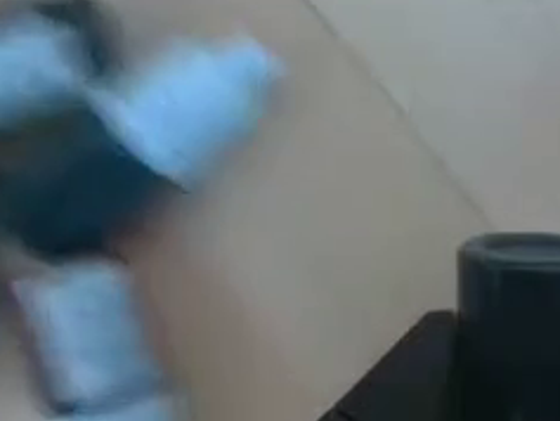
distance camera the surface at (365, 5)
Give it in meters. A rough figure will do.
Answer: approximately 0.14 metres
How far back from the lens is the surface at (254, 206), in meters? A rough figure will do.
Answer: approximately 0.14 metres
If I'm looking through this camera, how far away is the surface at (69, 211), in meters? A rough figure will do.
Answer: approximately 0.13 metres
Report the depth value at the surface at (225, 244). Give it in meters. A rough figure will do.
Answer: approximately 0.14 metres
